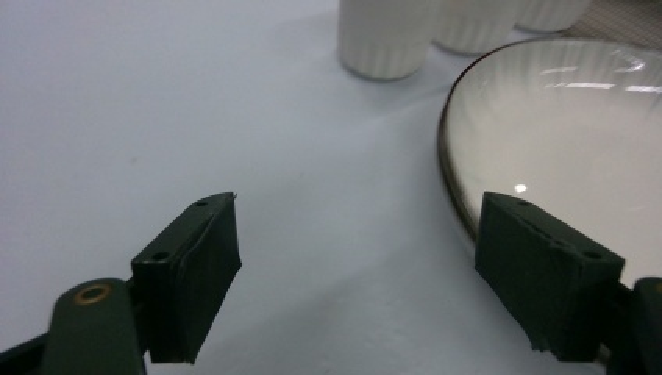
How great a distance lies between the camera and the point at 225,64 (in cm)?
22.6

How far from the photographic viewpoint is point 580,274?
64mm

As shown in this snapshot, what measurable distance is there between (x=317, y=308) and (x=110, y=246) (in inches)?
3.91

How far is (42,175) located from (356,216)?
0.536 feet

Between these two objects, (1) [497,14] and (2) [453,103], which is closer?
(2) [453,103]

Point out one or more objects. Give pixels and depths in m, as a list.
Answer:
- pale mat (194, 117): 0.199 m

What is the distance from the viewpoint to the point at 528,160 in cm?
17.5

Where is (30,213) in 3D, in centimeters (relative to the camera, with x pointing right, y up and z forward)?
(-14.5, -1.2, 16.2)

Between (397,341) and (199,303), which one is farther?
(397,341)

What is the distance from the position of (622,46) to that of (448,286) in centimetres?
16.7

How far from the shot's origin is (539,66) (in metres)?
0.186

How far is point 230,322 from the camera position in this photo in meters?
0.137

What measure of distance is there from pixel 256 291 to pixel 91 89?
17.0 cm

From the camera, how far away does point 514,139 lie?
0.584ft

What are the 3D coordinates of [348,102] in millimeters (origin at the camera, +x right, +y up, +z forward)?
(11, 53, 210)

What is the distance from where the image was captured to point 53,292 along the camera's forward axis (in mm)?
142

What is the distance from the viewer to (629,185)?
0.571 feet
